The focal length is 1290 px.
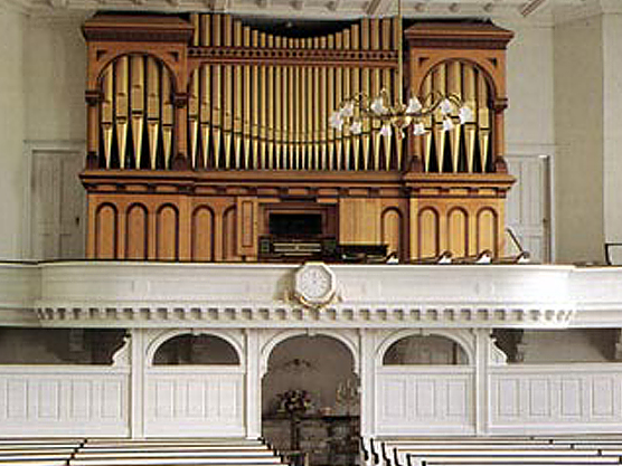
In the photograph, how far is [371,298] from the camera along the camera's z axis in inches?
693

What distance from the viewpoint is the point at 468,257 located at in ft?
62.6

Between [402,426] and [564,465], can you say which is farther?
[402,426]

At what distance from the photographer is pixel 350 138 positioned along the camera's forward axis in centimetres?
2074

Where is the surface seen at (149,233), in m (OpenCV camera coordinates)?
(-2.52, 0.00, 19.99)

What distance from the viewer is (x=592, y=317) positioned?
18446 millimetres

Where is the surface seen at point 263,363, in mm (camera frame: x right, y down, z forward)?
(-666, 1832, 17989)

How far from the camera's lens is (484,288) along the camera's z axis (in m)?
17.7

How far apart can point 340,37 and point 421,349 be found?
17.2 feet

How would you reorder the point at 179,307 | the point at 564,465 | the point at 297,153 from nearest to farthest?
the point at 564,465 → the point at 179,307 → the point at 297,153

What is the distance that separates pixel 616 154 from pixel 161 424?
8738 millimetres

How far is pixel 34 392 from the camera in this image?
694 inches

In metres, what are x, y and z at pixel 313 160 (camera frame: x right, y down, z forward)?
(0.04, -1.17, 20.72)

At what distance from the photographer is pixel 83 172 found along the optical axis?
1976 centimetres

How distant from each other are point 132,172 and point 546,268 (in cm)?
655

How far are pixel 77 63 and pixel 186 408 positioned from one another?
21.5 ft

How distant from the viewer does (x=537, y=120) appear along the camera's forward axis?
2192 cm

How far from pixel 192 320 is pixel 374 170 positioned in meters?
4.66

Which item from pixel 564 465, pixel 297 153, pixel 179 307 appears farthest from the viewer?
pixel 297 153

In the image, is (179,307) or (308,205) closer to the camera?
(179,307)

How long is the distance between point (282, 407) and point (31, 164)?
576cm

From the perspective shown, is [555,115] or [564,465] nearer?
[564,465]

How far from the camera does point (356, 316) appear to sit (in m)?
17.7
